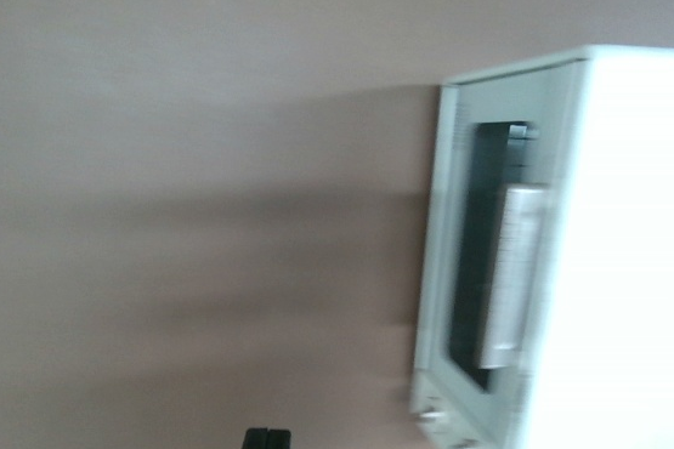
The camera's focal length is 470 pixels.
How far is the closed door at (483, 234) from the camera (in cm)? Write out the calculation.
Physical size ≈ 28.0 cm
Edges: (454, 395), (512, 75)
Apparent size = √((512 − 454)² + (395 − 75)²) = 325 px
Distance = focal length × physical size / apparent size = 470 × 28.0 / 325 = 40.5 cm
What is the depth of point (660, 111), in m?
0.285
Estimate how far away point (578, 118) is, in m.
0.280
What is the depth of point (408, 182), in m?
0.485
